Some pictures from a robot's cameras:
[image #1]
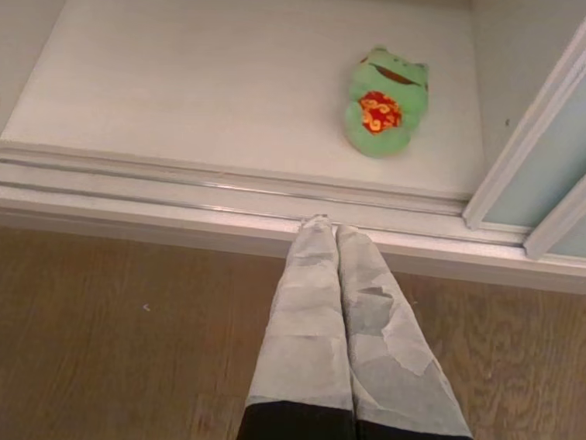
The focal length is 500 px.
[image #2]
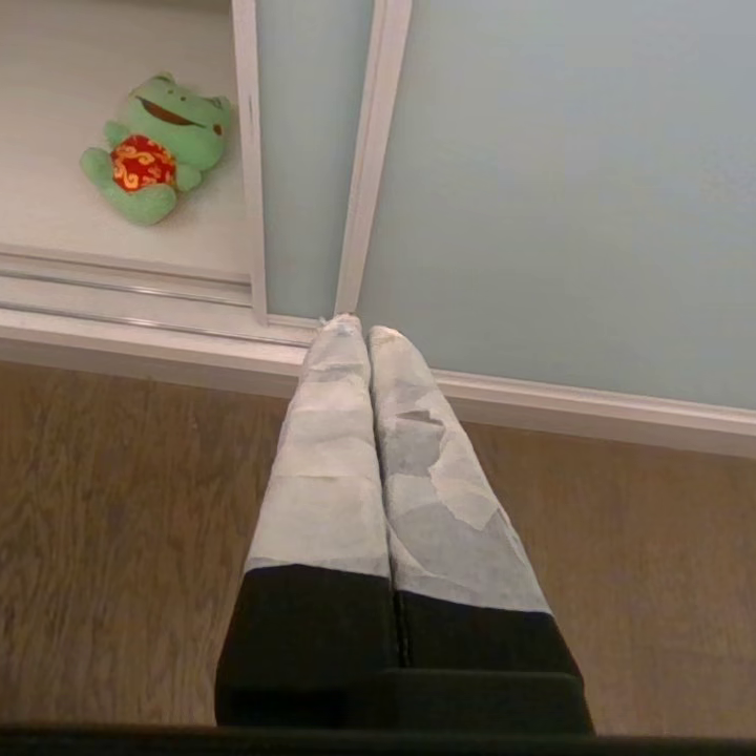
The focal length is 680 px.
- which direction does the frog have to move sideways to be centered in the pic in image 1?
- left
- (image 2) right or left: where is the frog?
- left
